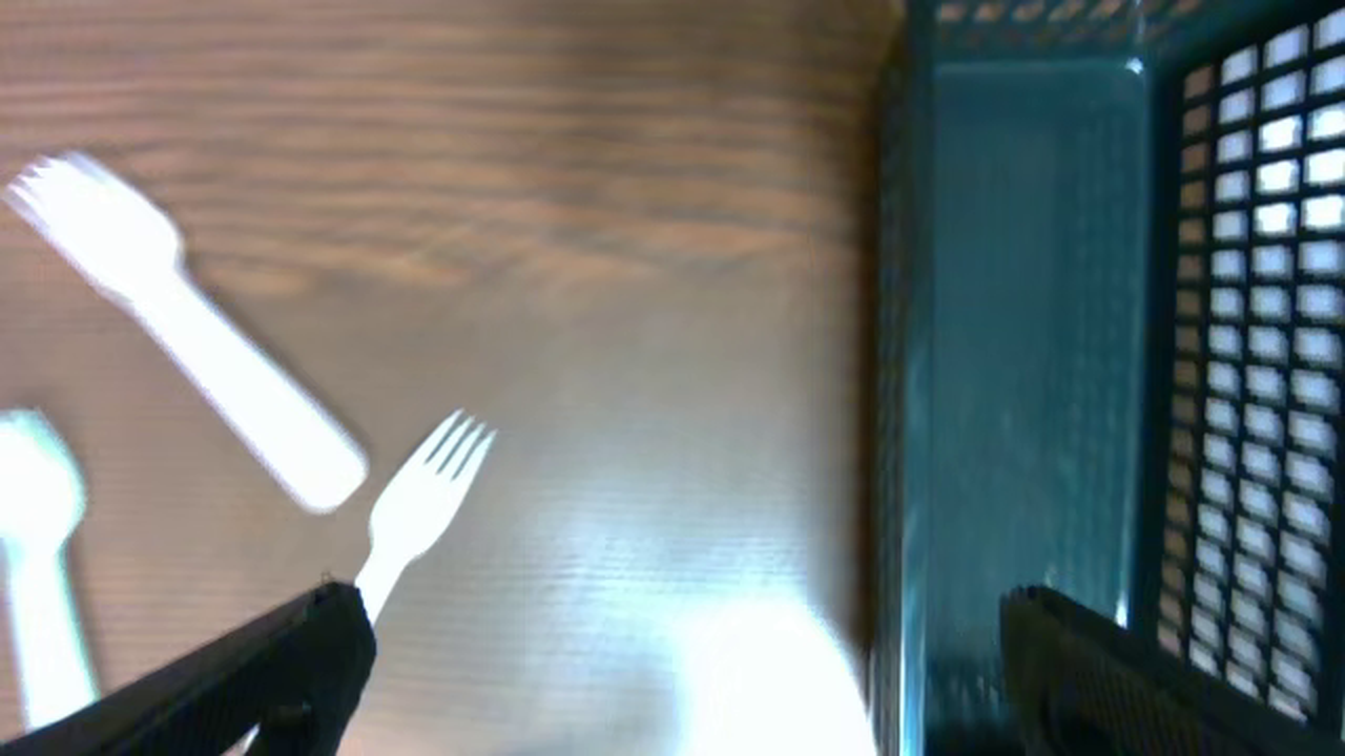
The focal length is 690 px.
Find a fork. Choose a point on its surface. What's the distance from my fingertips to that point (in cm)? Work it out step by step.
Where the fingertips would meet: pixel (670, 620), depth ≈ 9.5 cm
Fork: pixel (99, 221), depth ≈ 25.7 cm
Forward = object depth - fingertip depth = 25.7 - 9.5 = 16.2 cm
Right of the fingertips ≈ -21.9 cm
Down from the fingertips ≈ -9.4 cm
Distance = √(forward² + right² + down²) = √(16.2² + (-21.9)² + (-9.4)²) = 28.8 cm
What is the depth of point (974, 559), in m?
0.269
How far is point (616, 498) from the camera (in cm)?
27.0
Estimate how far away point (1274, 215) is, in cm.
20.1
